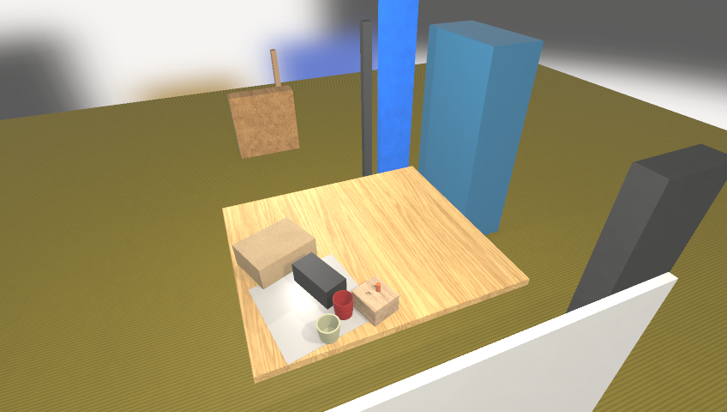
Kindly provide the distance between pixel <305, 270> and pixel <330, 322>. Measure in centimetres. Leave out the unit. 17.4
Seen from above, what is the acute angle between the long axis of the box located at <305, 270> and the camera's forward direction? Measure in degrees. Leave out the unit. 44
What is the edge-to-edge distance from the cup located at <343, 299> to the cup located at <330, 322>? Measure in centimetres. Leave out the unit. 2.3
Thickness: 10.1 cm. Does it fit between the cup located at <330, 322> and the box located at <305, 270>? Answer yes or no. No.
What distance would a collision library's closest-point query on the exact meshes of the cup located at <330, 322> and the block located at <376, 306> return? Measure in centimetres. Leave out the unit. 7.9
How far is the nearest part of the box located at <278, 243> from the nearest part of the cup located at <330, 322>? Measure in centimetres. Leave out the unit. 23.4
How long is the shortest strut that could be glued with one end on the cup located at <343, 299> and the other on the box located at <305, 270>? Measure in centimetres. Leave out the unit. 1.3
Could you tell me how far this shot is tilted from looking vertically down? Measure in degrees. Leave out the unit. 55
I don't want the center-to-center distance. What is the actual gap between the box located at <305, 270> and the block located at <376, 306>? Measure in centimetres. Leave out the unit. 3.7
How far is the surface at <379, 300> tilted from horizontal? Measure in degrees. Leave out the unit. 0
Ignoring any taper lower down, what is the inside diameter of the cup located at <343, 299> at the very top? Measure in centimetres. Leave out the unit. 5.4
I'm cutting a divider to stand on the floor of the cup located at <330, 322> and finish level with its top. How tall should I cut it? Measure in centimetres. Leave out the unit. 4.5
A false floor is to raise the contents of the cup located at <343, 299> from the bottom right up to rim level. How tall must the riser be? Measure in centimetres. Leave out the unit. 5.9
